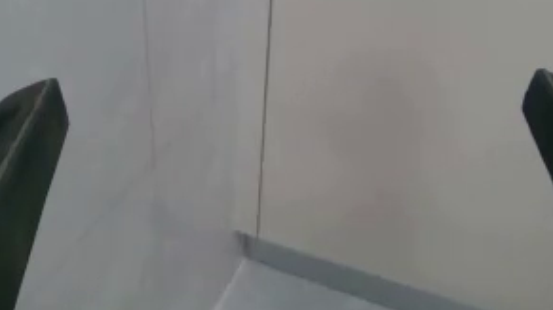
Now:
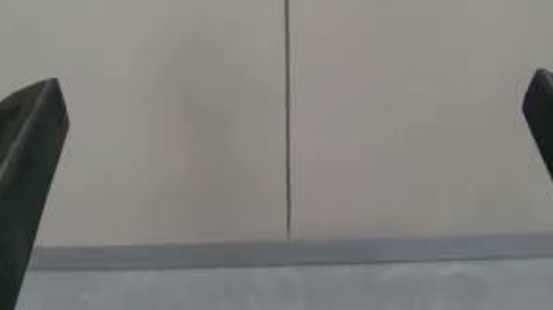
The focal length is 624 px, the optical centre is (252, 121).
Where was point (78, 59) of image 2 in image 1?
[415, 95]
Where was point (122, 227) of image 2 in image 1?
[384, 260]
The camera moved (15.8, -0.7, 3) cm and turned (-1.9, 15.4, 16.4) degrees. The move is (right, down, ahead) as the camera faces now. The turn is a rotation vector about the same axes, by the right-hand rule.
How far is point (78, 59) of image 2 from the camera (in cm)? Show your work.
In image 1: (415, 95)
Lens distortion: small
Corrected for the turn = (415, 95) rotated by (1.9, -15.4, -16.4) degrees = (230, 55)
Shift in x = 230 - 78 = 152 px
Pixels from centre = 230 - 252 = -22 px
Depth = (focal length · move right - pixels from centre · move ahead) / shift = (624 · 15.8 - (-22) · 3) / 152 = (9859.2 - (-66)) / 152 = 9925.2 / 152 = 65.3 cm
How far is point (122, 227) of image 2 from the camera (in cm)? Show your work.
In image 1: (384, 260)
Lens distortion: small
Corrected for the turn = (384, 260) rotated by (1.9, -15.4, -16.4) degrees = (246, 217)
Shift in x = 246 - 122 = 124 px
Pixels from centre = 246 - 252 = -6 px
Depth = (focal length · move right - pixels from centre · move ahead) / shift = (624 · 15.8 - (-6) · 3) / 124 = (9859.2 - (-18)) / 124 = 9877.2 / 124 = 79.7 cm
